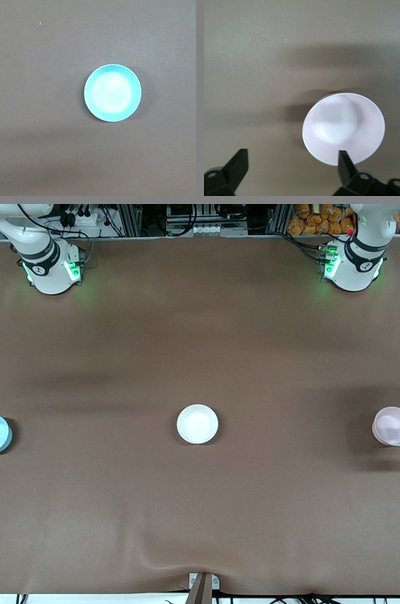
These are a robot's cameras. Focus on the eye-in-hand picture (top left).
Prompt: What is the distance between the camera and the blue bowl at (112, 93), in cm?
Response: 59.1 centimetres

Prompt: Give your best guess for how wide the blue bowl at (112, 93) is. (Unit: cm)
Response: 12.5 centimetres

